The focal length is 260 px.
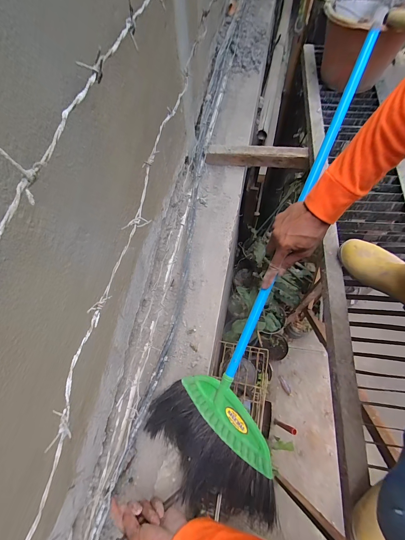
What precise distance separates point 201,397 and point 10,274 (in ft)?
1.419

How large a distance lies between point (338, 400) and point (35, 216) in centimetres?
59.5

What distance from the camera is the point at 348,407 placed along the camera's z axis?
489 millimetres

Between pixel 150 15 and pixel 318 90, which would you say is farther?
pixel 318 90

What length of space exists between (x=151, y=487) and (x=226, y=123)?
116.6 cm

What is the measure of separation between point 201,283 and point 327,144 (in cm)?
43.9

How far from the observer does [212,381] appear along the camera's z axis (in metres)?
0.529

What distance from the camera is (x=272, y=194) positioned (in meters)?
2.057

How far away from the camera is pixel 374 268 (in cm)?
58.6

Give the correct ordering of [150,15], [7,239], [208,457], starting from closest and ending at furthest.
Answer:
[7,239], [150,15], [208,457]

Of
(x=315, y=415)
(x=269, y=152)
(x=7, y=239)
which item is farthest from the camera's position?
(x=315, y=415)

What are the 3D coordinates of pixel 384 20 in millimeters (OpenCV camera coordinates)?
(486, -662, 734)

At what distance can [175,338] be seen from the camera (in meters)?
0.674

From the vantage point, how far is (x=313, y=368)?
243.1 cm

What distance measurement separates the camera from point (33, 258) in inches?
10.51

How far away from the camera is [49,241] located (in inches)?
11.20

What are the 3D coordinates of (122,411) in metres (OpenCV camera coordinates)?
(-0.179, 0.319, 0.565)

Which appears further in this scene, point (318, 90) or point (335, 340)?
point (318, 90)

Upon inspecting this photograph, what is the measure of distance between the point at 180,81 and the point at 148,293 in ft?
1.628

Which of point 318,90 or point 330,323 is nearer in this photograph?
point 330,323

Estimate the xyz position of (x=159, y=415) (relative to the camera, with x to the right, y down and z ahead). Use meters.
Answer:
(-0.096, 0.326, 0.561)

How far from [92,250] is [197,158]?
621 mm

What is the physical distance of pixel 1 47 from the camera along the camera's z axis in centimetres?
21.1
